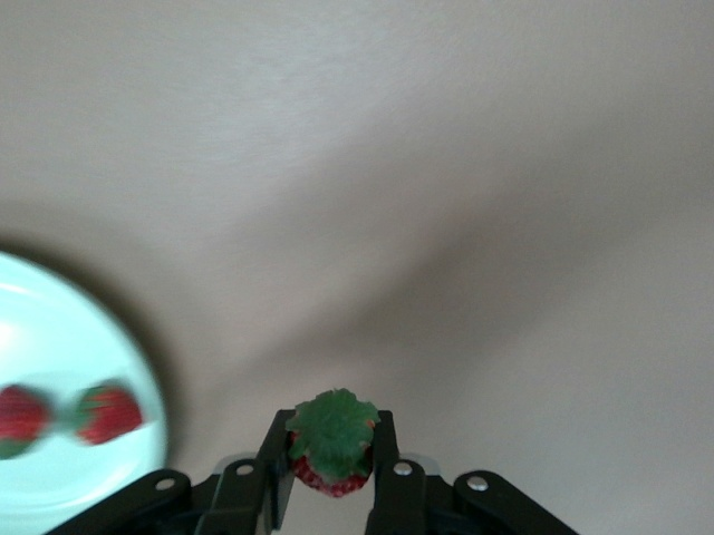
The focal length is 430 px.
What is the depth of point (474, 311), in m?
0.238
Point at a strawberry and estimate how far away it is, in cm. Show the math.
Location: (330, 441)
Opposite edges: (323, 492), (337, 389)
Apparent span = √((337 − 323)² + (492 − 389)²) = 104 px
Real span ≈ 3.4 cm
Depth = focal length × real span / apparent span = 430 × 3.4 / 104 = 14.1 cm
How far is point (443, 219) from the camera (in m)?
0.224
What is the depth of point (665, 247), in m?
0.230
